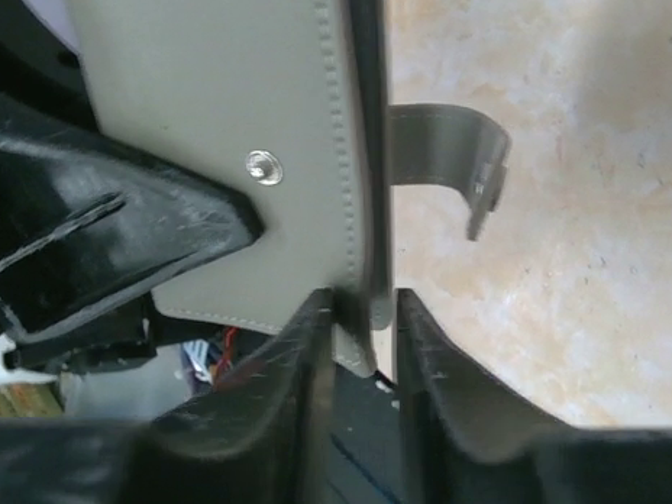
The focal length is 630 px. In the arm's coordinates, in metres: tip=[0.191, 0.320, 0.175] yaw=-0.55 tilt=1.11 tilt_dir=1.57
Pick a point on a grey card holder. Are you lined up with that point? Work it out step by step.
Grey card holder: at (233, 84)
Where the gripper would land, going straight down: (366, 298)
Offset right in the image ≈ -0.007 m
Offset up in the image ≈ 0.047 m
Image right, in the arm's axes = (cos(yaw), sin(yaw)) = (cos(-0.55), sin(-0.55)) = (0.853, -0.523)
Image up, in the arm's axes = (-sin(yaw), cos(yaw)) = (0.523, 0.853)
Move = offset right × image right + offset up × image up = -0.007 × (0.853, -0.523) + 0.047 × (0.523, 0.853) = (0.019, 0.044) m
Target = tip + move = (0.191, 0.320) + (0.019, 0.044) = (0.210, 0.364) m
Distance to move = √(0.019² + 0.044²) = 0.048 m
Lined up (within 0.02 m)? 0.048 ≥ 0.02, so no
